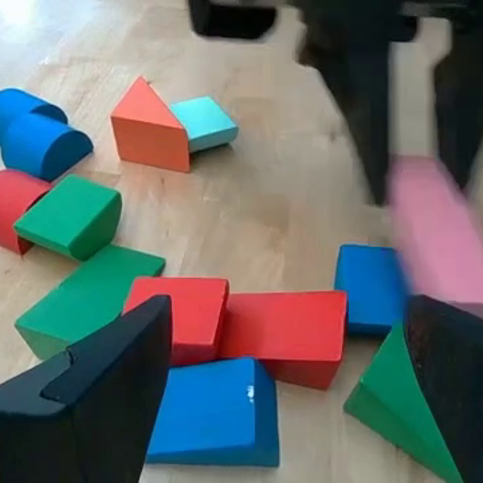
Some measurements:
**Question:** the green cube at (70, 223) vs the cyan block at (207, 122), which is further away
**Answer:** cyan block

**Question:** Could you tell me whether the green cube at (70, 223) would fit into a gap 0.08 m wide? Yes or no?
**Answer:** yes

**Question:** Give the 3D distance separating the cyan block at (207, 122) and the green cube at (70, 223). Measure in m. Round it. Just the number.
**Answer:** 0.10

